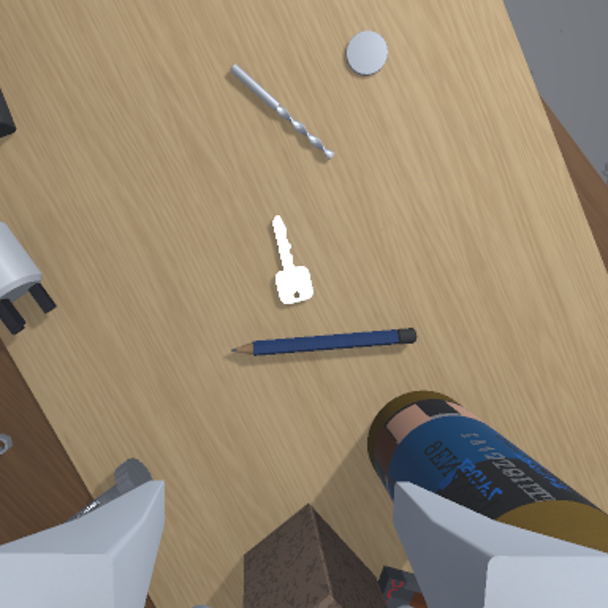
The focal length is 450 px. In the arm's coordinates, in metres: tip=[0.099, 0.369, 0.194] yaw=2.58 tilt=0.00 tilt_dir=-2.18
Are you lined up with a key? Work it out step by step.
Key: at (290, 273)
Going straight down, the gripper lands at: (263, 372)
Error right in the picture ≈ 0.014 m
Error up in the picture ≈ 0.058 m
Picture right, in the arm's axes = (cos(yaw), sin(yaw)) = (cos(2.58), sin(2.58)) = (-0.846, 0.533)
Picture up, in the arm's axes = (-sin(yaw), cos(yaw)) = (-0.533, -0.846)
Move = error right × picture right + error up × picture up = 0.014 × (-0.846, 0.533) + 0.058 × (-0.533, -0.846) = (-0.043, -0.042) m
New position = tip + move = (0.099, 0.369) + (-0.043, -0.042) = (0.056, 0.327) m
Distance to move = √((-0.043)² + (-0.042)²) = 0.060 m
Lined up (within 0.02 m)? 0.060 ≥ 0.02, so no
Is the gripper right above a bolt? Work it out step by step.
Bolt: at (124, 483)
Going straight down, the gripper lands at: (263, 372)
Error right in the picture ≈ -0.077 m
Error up in the picture ≈ -0.057 m
Picture right, in the arm's axes = (cos(yaw), sin(yaw)) = (cos(2.58), sin(2.58)) = (-0.846, 0.533)
Picture up, in the arm's axes = (-sin(yaw), cos(yaw)) = (-0.533, -0.846)
Move = error right × picture right + error up × picture up = -0.077 × (-0.846, 0.533) + (-0.057) × (-0.533, -0.846) = (0.096, 0.007) m
New position = tip + move = (0.099, 0.369) + (0.096, 0.007) = (0.195, 0.376) m
Distance to move = √(0.096² + 0.007²) = 0.096 m
Lined up (within 0.02 m)? 0.096 ≥ 0.02, so no
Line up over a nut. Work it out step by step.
Nut: at (0, 448)
Going straight down, the gripper lands at: (263, 372)
Error right in the picture ≈ -0.155 m
Error up in the picture ≈ -0.047 m
Picture right, in the arm's axes = (cos(yaw), sin(yaw)) = (cos(2.58), sin(2.58)) = (-0.846, 0.533)
Picture up, in the arm's axes = (-sin(yaw), cos(yaw)) = (-0.533, -0.846)
Move = error right × picture right + error up × picture up = -0.155 × (-0.846, 0.533) + (-0.047) × (-0.533, -0.846) = (0.156, -0.043) m
New position = tip + move = (0.099, 0.369) + (0.156, -0.043) = (0.255, 0.326) m
Distance to move = √(0.156² + (-0.043)²) = 0.162 m
Lined up before moving (within 0.02 m)? 0.162 ≥ 0.02, so no
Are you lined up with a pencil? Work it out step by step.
Pencil: at (328, 342)
Going straight down, the gripper lands at: (263, 372)
Error right in the picture ≈ 0.036 m
Error up in the picture ≈ 0.020 m
Picture right, in the arm's axes = (cos(yaw), sin(yaw)) = (cos(2.58), sin(2.58)) = (-0.846, 0.533)
Picture up, in the arm's axes = (-sin(yaw), cos(yaw)) = (-0.533, -0.846)
Move = error right × picture right + error up × picture up = 0.036 × (-0.846, 0.533) + 0.020 × (-0.533, -0.846) = (-0.041, 0.002) m
New position = tip + move = (0.099, 0.369) + (-0.041, 0.002) = (0.058, 0.371) m
Distance to move = √((-0.041)² + 0.002²) = 0.041 m
Lined up (within 0.02 m)? 0.041 ≥ 0.02, so no
